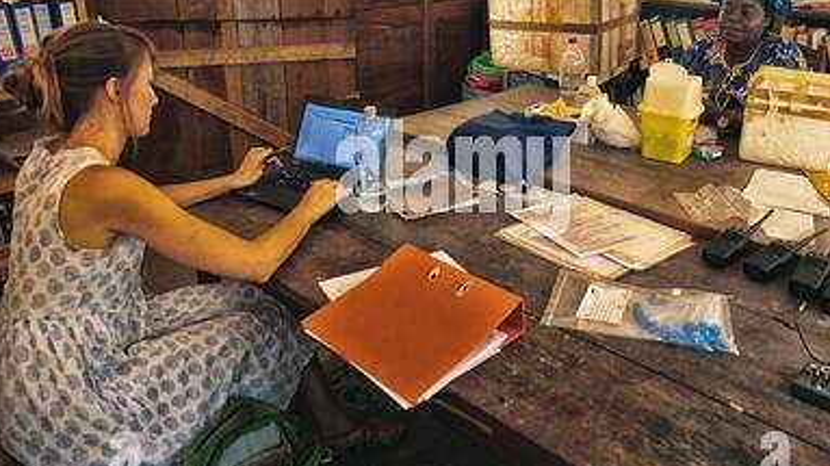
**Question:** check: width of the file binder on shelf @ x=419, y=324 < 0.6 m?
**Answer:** yes

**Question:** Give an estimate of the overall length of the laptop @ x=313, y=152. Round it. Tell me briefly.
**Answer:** Probably 0.3 m.

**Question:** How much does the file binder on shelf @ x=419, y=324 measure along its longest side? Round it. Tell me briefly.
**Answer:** 0.4 m end to end.

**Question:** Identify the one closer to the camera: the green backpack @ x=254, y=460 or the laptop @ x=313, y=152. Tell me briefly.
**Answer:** The green backpack.

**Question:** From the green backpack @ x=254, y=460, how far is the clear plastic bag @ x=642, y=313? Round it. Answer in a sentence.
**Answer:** It comes to 0.8 m.

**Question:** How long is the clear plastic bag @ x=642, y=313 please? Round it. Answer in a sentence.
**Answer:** I'd say 0.3 m.

